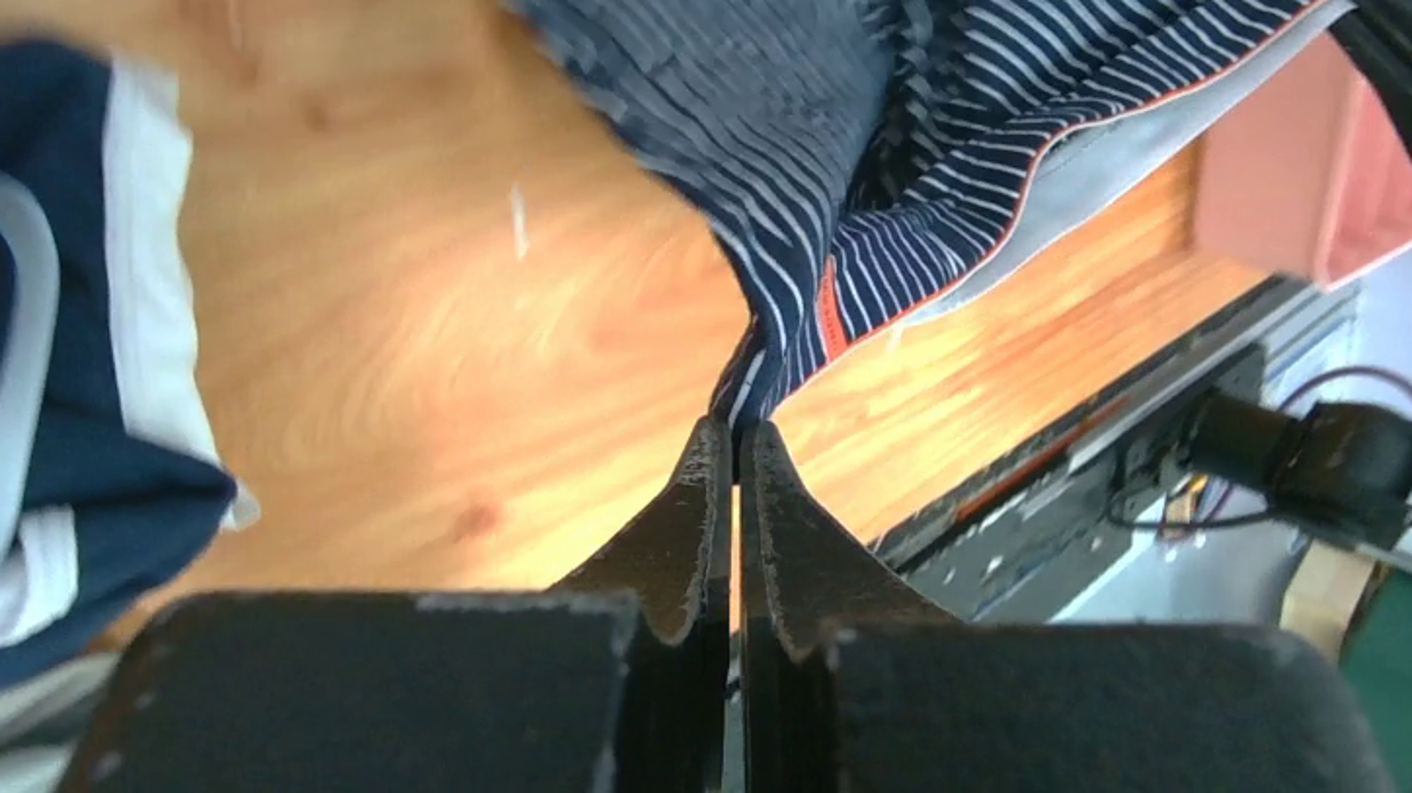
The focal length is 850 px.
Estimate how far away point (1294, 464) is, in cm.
54.5
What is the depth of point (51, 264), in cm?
17.2
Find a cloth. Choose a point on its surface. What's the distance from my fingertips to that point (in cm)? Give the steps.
Where the fingertips would meet: at (736, 432), depth ~ 14.9 cm
Cloth: at (77, 495), depth ~ 18.6 cm
Forward = object depth - fingertip depth = 18.6 - 14.9 = 3.7 cm
Right of the fingertips ~ -14.7 cm
Down from the fingertips ~ 1.9 cm
Straight-line distance = sqrt(forward**2 + right**2 + down**2) = sqrt(3.7**2 + (-14.7)**2 + 1.9**2) = 15.3 cm
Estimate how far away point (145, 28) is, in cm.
20.5
